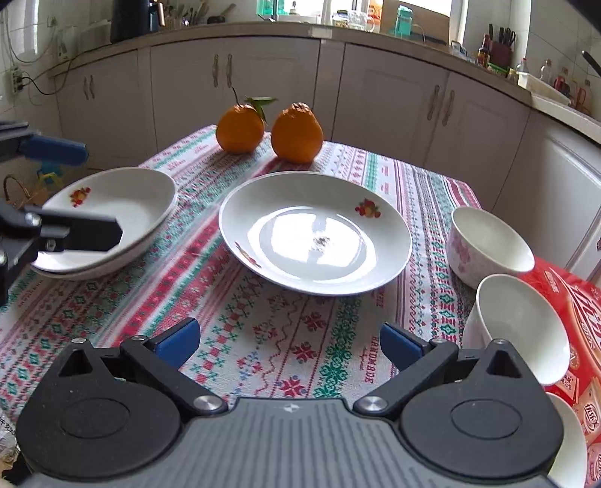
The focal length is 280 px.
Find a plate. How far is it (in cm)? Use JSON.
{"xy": [314, 232], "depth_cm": 28.8}
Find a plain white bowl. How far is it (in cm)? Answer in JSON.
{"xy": [497, 249], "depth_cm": 26.2}
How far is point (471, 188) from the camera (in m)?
0.954
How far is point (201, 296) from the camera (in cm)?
21.5
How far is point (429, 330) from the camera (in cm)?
21.0
